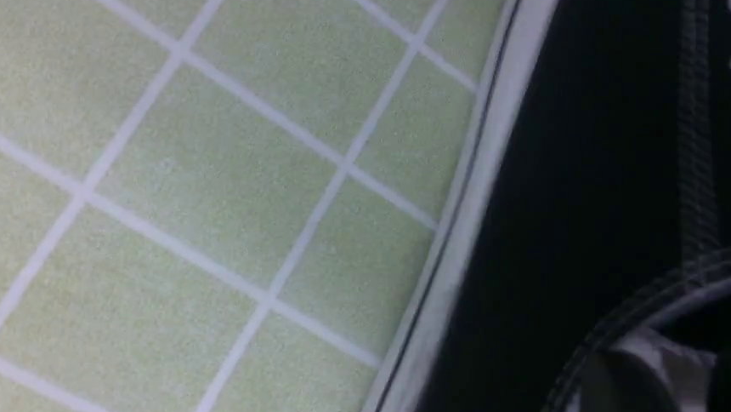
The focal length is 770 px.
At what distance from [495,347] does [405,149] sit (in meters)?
0.065

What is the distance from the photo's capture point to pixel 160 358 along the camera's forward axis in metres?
0.176

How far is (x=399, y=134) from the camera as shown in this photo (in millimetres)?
203

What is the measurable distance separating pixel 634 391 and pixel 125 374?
0.379 feet

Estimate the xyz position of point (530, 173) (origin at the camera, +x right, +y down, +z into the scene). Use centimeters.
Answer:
(3.7, -0.7, 17.3)

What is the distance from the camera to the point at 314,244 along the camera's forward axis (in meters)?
0.192

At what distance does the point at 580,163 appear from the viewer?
0.165 metres

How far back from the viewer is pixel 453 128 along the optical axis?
0.210 meters

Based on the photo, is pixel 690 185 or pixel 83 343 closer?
pixel 690 185

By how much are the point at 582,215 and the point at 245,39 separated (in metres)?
0.091

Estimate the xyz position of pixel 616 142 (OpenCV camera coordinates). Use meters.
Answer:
(0.053, -0.013, 0.162)

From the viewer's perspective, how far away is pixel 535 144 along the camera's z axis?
17.6 centimetres

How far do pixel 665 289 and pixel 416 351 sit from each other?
3.00 inches

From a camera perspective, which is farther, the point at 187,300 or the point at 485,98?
the point at 485,98

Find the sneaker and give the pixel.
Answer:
(582, 160)

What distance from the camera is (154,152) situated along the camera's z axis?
0.585 feet

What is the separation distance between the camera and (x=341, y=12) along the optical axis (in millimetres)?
199
